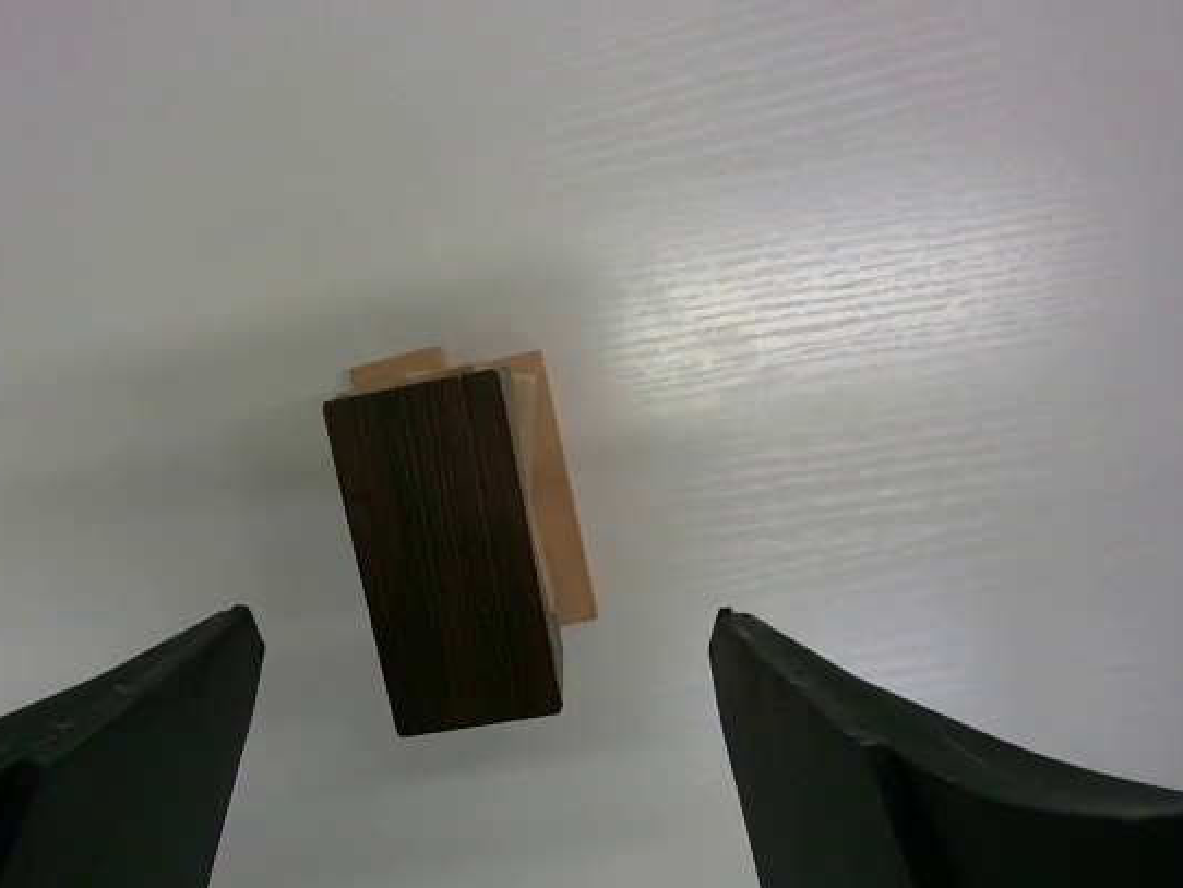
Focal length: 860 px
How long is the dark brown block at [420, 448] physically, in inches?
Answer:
Around 2.3 inches long.
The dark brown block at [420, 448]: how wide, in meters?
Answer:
Close to 0.029 meters.
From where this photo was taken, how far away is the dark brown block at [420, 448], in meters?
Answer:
0.139 meters from the camera.
